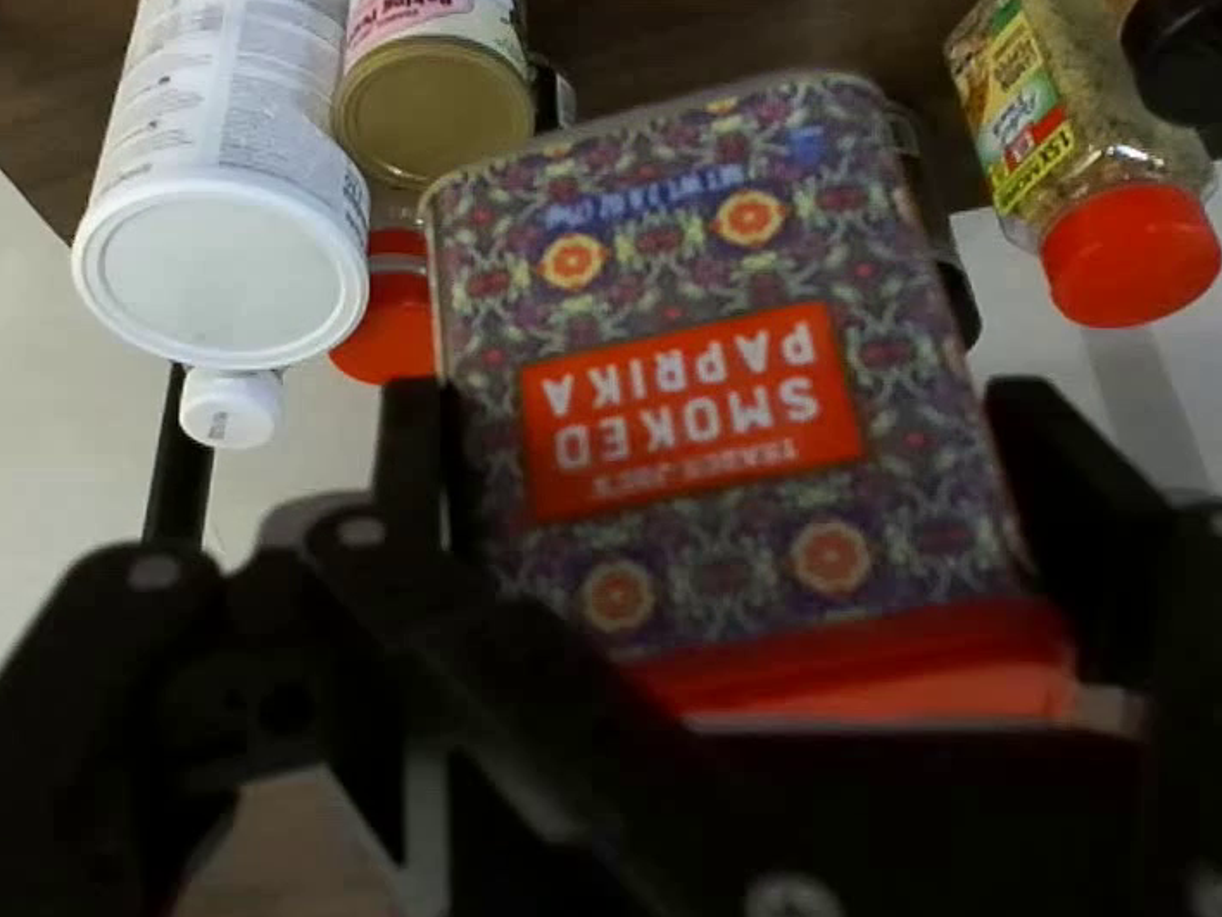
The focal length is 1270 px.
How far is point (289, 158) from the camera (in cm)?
43.0
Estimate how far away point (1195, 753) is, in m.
0.084
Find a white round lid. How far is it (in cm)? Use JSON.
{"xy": [216, 258], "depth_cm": 44.0}
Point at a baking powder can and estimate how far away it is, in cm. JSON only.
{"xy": [432, 99], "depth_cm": 43.6}
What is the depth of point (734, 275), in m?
0.150
